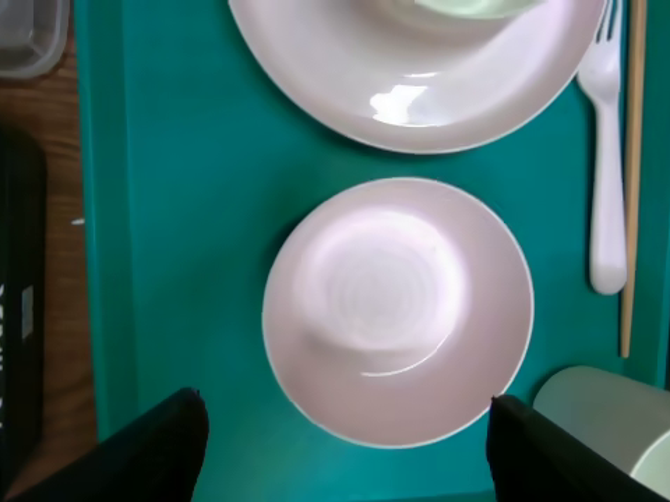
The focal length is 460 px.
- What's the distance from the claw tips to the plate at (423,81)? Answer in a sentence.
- From the fingertips, the distance to the plate at (423,81) comes to 18.2 cm.
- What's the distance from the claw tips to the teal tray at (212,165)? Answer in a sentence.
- From the fingertips, the distance to the teal tray comes to 16.4 cm.
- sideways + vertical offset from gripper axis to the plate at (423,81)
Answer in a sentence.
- The sideways and vertical offset from the gripper's axis to the plate at (423,81) is 3.8 cm right and 4.9 cm up.
